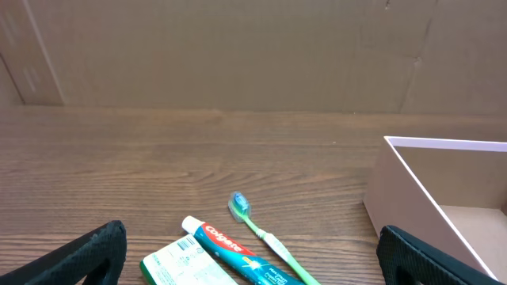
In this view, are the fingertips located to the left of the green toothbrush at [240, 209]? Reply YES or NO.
NO
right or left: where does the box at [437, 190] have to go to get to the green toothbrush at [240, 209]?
left
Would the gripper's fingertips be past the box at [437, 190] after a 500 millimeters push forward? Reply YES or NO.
YES
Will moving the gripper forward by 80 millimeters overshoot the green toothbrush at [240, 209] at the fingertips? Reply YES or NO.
NO
